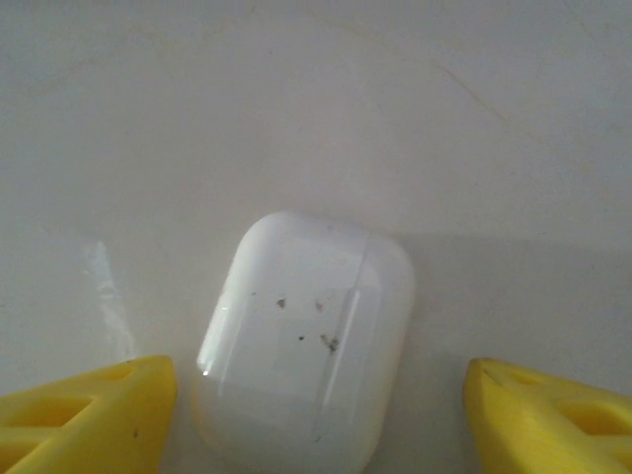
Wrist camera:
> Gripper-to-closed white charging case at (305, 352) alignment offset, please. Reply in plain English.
Roughly 3 mm left and 12 mm up.
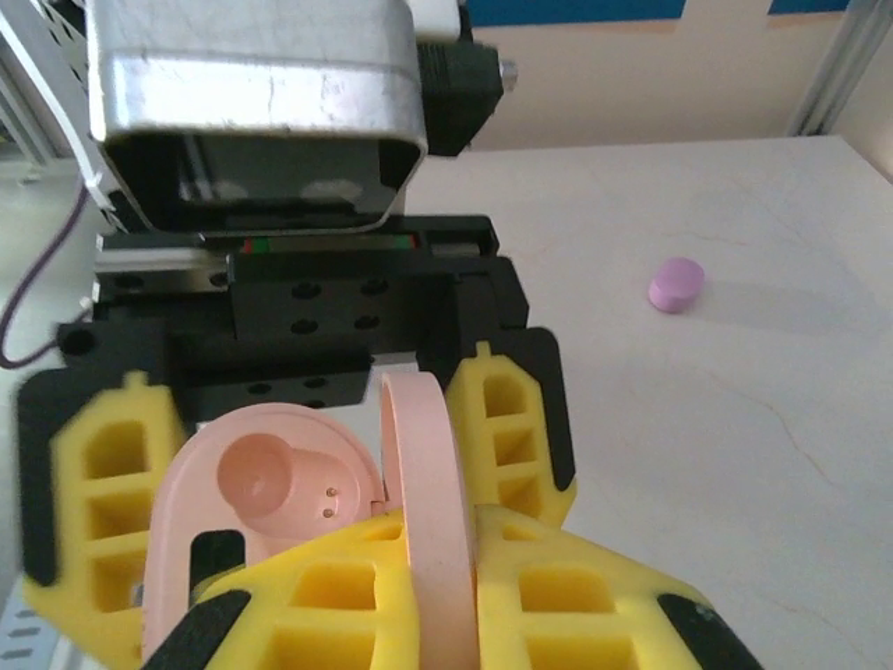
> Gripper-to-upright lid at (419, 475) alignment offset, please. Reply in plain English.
Roughly 5 mm left and 21 mm up.
